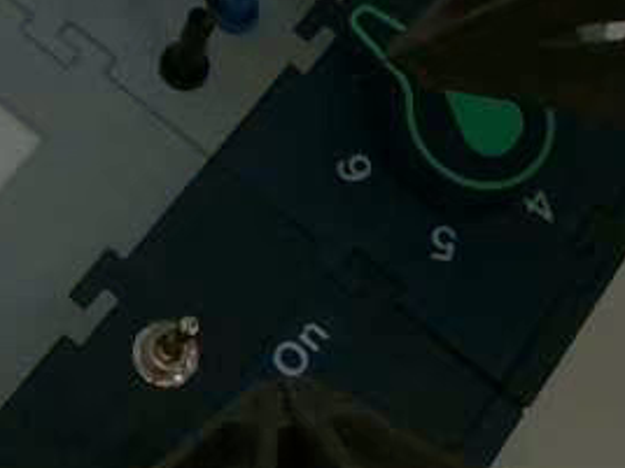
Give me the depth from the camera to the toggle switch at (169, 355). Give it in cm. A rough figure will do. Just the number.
26
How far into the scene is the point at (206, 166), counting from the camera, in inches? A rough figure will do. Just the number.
11
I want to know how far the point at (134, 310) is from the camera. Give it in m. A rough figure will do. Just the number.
0.26
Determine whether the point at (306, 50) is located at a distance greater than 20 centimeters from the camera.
yes
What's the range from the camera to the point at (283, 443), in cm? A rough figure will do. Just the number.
12
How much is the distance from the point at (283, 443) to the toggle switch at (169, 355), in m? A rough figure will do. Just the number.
0.14
